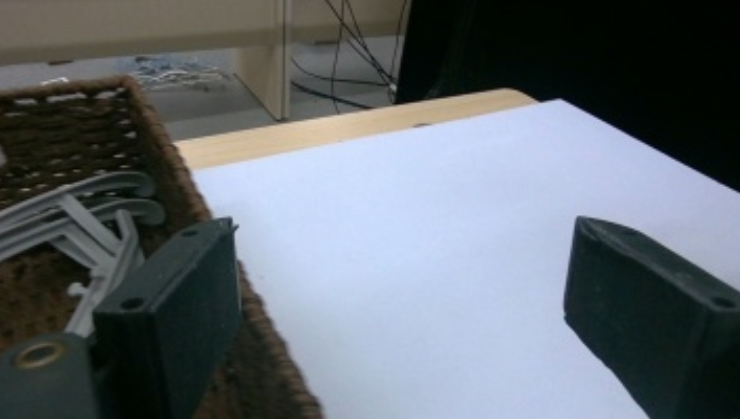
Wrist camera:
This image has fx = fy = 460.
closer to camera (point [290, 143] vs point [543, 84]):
Point [290, 143]
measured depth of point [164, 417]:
7 centimetres
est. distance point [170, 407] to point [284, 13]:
169 centimetres
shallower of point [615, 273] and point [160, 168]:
Point [615, 273]
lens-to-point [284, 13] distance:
158 centimetres
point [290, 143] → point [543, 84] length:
96 centimetres
